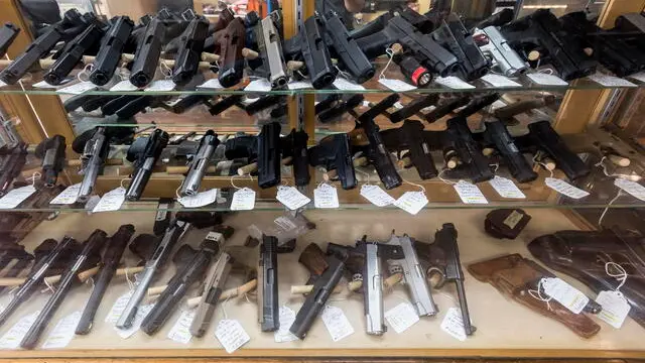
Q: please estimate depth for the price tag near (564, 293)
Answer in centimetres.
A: 57.1
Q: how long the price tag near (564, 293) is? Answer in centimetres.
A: 6.8
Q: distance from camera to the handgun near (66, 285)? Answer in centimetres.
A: 56.9
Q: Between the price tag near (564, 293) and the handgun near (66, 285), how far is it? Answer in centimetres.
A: 68.9
